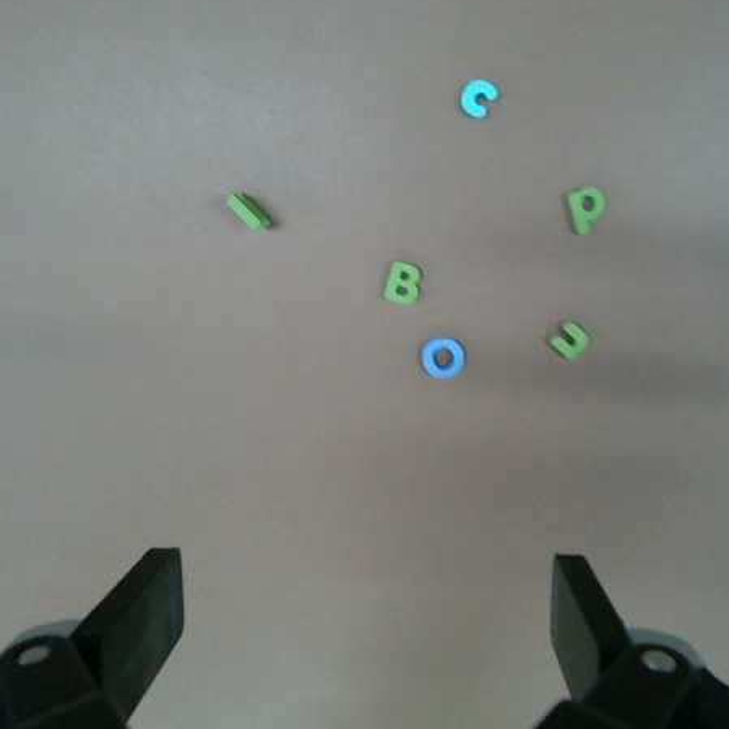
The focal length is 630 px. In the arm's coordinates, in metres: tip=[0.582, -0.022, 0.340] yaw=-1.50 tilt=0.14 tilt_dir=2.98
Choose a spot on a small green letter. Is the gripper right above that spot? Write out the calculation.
Small green letter: at (405, 275)
Going straight down, the gripper lands at: (408, 327)
Gap right in the image: about -0.001 m
Gap up in the image: about 0.042 m
Image right, in the arm's axes = (cos(yaw), sin(yaw)) = (cos(-1.50), sin(-1.50)) = (0.071, -0.997)
Image up, in the arm's axes = (-sin(yaw), cos(yaw)) = (0.997, 0.071)
Move = gap right * image right + gap up * image up = -0.001 * (0.071, -0.997) + 0.042 * (0.997, 0.071) = (0.042, 0.004) m
Target = tip + move = (0.582, -0.022) + (0.042, 0.004) = (0.624, -0.018) m
Length of the move = sqrt(0.042^2 + 0.004^2) = 0.042 m
Lined up (within 0.02 m)? 0.042 >= 0.02, so no
